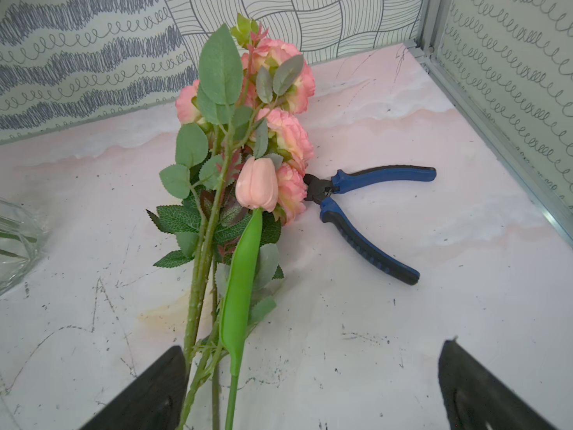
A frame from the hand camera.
How much distance separates the camera from the spot at pixel column 187, row 92? Answer in millimetres. Format: JSON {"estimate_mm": 245}
How much distance separates the camera from the spot at pixel column 227, row 115? Answer in millimetres. Format: JSON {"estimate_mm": 224}
How much distance separates the camera from the spot at pixel column 211, row 85? Answer in millimetres. Format: JSON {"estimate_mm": 215}
